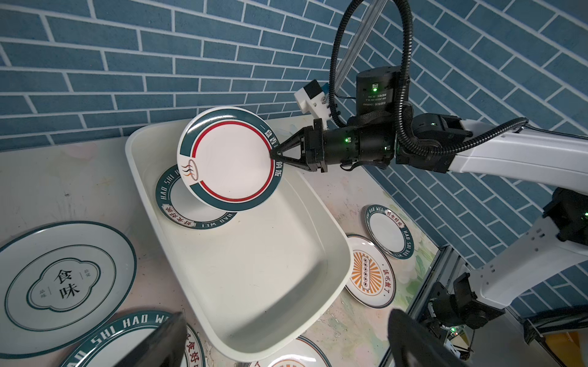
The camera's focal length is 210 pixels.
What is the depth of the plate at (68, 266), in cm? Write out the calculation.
Actual size ≈ 17.5 cm
Edge pixels: (68, 222), (68, 344)
Size in the image = 344 - 222 = 122 px
Depth = focal length * actual size / size in the image = 210 * 17.5 / 122 = 30.1 cm
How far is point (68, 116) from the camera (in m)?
0.422
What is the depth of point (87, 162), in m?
0.428
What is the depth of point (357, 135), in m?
0.323
